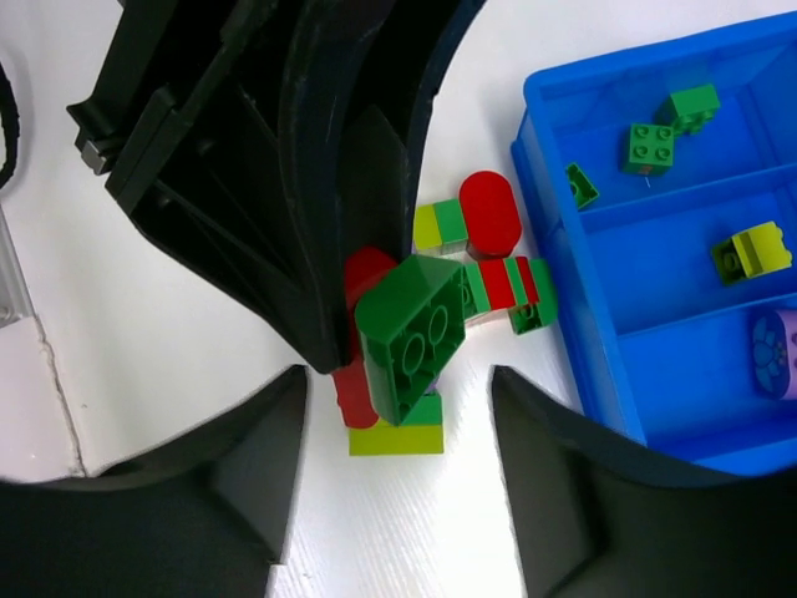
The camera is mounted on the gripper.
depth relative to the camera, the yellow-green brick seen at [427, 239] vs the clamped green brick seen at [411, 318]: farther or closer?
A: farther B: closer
A
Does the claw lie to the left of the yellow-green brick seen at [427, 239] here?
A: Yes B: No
A
